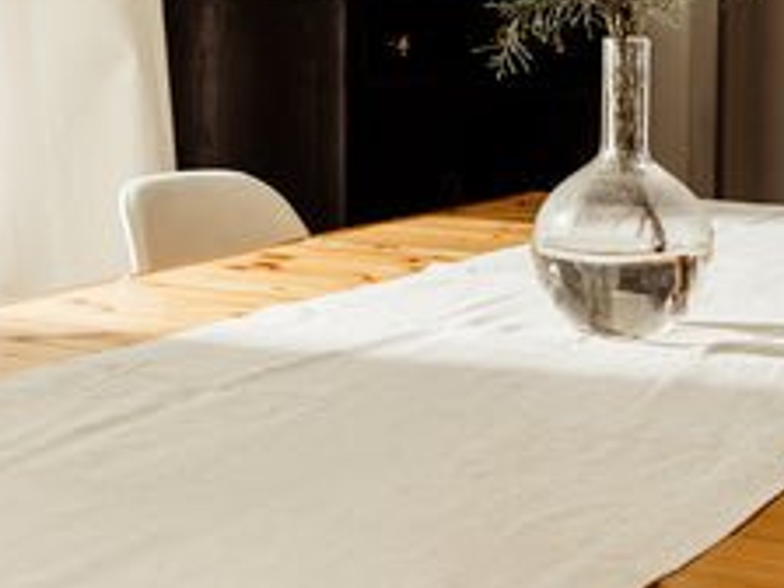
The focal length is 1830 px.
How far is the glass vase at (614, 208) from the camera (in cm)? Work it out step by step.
Edge pixels: (648, 40), (551, 299)
Actual span: about 22.0 cm
Apparent span = sqrt((648 - 551)^2 + (299 - 40)^2) = 277 px
Distance = focal length * actual span / apparent span = 1830 * 22.0 / 277 = 145.3 cm
